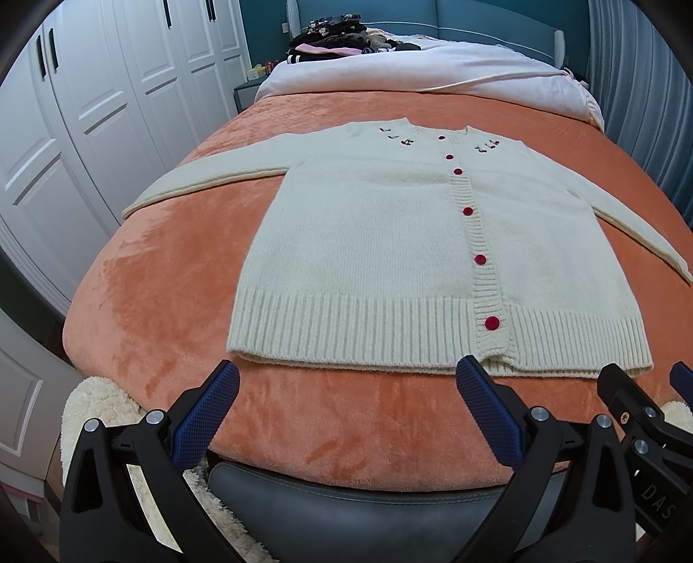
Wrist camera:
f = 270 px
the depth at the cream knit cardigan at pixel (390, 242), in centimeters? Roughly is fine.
About 27 centimeters from the camera.
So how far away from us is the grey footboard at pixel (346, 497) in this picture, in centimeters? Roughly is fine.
16 centimeters from the camera.
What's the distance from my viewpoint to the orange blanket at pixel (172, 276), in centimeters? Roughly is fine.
That's 27 centimeters.
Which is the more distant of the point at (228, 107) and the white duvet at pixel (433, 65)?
I'd go with the point at (228, 107).
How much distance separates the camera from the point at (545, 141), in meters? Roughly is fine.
Depth: 0.50 meters.
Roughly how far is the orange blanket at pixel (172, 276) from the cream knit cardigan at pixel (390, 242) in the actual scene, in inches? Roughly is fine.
That's roughly 10 inches.
